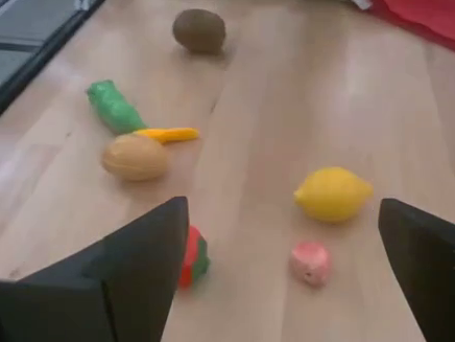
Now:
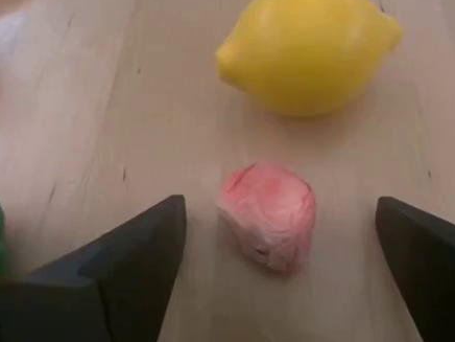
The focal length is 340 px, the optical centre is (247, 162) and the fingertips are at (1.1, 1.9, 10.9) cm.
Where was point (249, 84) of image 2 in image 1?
[308, 207]
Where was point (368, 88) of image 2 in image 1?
[359, 210]
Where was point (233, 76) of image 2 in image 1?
[301, 203]
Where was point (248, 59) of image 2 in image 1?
[308, 197]
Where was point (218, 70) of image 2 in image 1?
[294, 200]
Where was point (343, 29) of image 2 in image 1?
[346, 191]
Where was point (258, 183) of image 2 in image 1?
[308, 247]
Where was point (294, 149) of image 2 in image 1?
[324, 235]
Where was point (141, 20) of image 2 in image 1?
[253, 165]
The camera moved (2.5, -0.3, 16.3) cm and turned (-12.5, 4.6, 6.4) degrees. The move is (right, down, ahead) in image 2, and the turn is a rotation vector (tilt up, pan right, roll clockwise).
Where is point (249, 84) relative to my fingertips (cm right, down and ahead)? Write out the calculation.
Match in image 1: (308, 207)
Lens distortion: small
Corrected for the turn = (308, 207) rotated by (12.5, -4.6, -6.4) degrees = (280, 127)
Disparity in y = 127 − 84 = 43 px
Pixels from centre = 127 − 162 = -35 px
Depth = (focal length × move down − pixels from centre × move ahead) ÷ disparity = (340 × (-0.3) − (-35) × 16.3) ÷ 43 = (-102 − (-570.5)) ÷ 43 = 468.5 ÷ 43 = 10.9 cm
Right of the camera = (x − centre x) × depth ÷ focal length = (249 − 247) × 10.9 ÷ 340 = 0.1 cm
Down from the camera = (y − centre y) × depth ÷ focal length = (84 − 162) × 10.9 ÷ 340 = -2.5 cm
From the fingertips = (right, down, depth) − fingertips = (0.1, -2.5, 10.9) − (1.1, 1.9, 10.9) = (-1.0, -4.4, 0.0) cm
Between the fingers? no
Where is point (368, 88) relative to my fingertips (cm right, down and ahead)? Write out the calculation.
Match in image 1: (359, 210)
Lens distortion: small
Corrected for the turn = (359, 210) rotated by (12.5, -4.6, -6.4) degrees = (330, 124)
Disparity in x = 330 − 368 = -38 px
Pixels from centre = 330 − 247 = 83 px
Depth = (focal length × move right − pixels from centre × move ahead) ÷ disparity = (340 × 2.5 − 83 × 16.3) ÷ (-38) = (850 − 1352.9) ÷ (-38) = -502.9 ÷ (-38) = 13.2 cm
Right of the camera = (x − centre x) × depth ÷ focal length = (368 − 247) × 13.2 ÷ 340 = 4.7 cm
Down from the camera = (y − centre y) × depth ÷ focal length = (88 − 162) × 13.2 ÷ 340 = -2.9 cm
From the fingertips = (right, down, depth) − fingertips = (4.7, -2.9, 13.2) − (1.1, 1.9, 10.9) = (3.6, -4.8, 2.3) cm
Between the fingers? no
